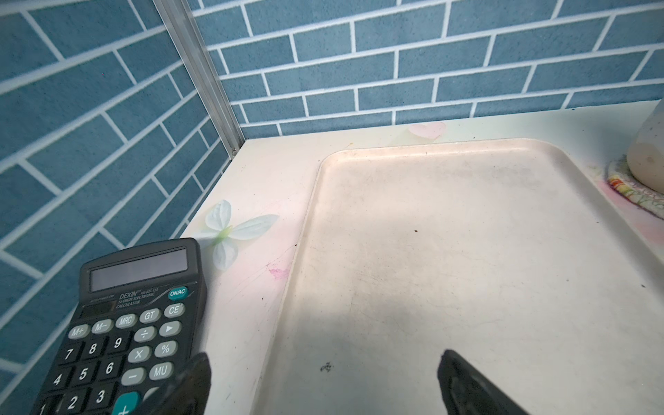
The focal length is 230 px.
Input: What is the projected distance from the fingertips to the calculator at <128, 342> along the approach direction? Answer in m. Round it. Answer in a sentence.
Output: For the fingertips to be even with the calculator at <128, 342>, the arm must advance 0.07 m.
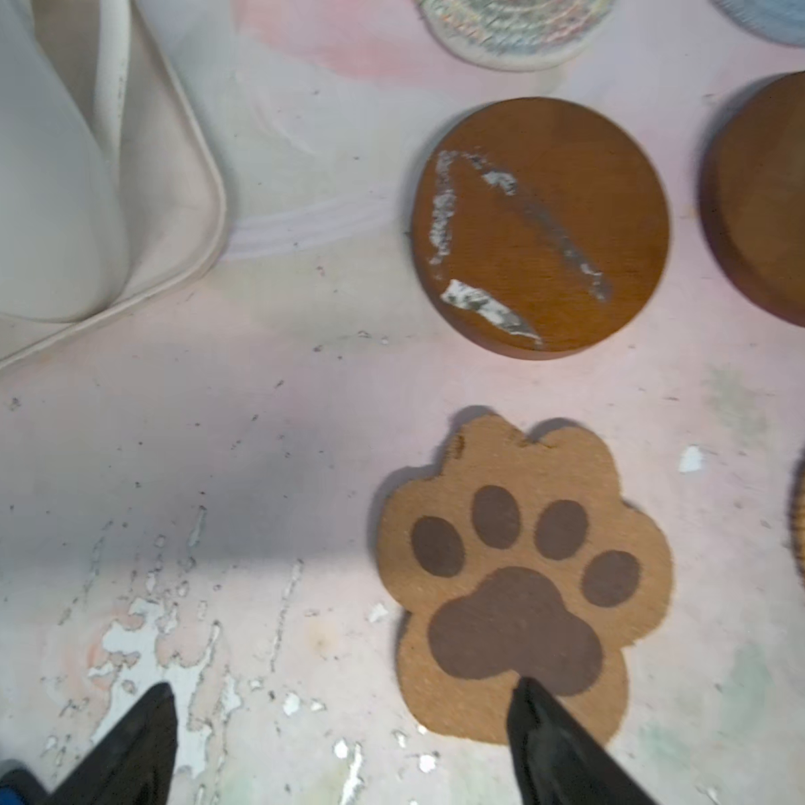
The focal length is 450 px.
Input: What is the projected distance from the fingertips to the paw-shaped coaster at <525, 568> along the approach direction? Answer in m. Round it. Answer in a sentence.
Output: For the fingertips to be even with the paw-shaped coaster at <525, 568>, the arm must advance 0.08 m.
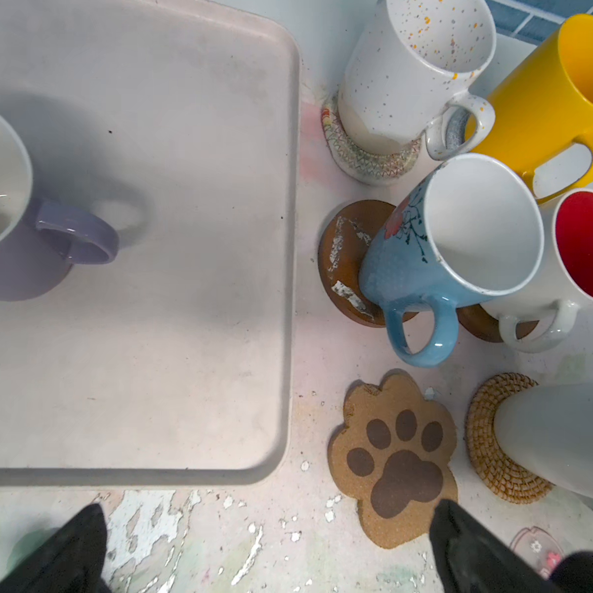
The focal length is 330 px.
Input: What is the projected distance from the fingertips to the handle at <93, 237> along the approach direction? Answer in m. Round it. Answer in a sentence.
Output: For the fingertips to be even with the handle at <93, 237>, the arm must advance 0.13 m.
